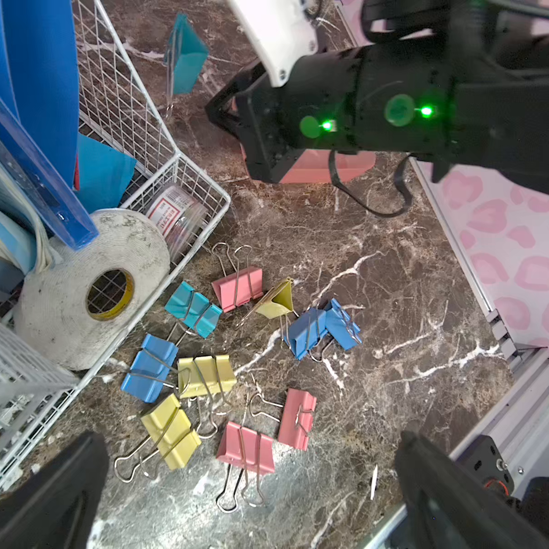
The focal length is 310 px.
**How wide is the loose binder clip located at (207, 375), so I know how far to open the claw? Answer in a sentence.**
Side to side, the width of the loose binder clip located at (207, 375) is about 0.054 meters.

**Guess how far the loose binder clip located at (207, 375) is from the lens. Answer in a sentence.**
The camera depth at the loose binder clip located at (207, 375) is 0.296 meters.

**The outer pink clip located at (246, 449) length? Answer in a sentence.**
A ruler laid along the outer pink clip located at (246, 449) would read about 0.055 meters.

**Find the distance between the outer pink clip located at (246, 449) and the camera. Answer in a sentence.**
The outer pink clip located at (246, 449) has a depth from the camera of 0.292 meters.

